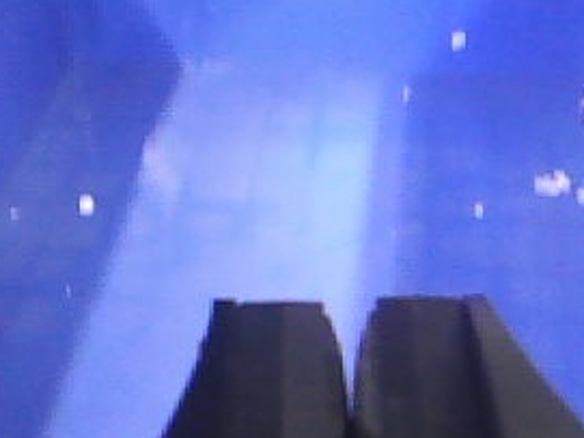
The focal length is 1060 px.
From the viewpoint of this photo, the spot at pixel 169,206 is 529 mm away.
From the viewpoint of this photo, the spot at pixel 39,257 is 507 mm away.
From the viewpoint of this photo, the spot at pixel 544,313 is 469 mm away.
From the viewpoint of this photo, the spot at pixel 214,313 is 112 mm away.
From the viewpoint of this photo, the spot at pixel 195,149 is 559 mm away.
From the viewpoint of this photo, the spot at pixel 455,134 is 558 mm away.
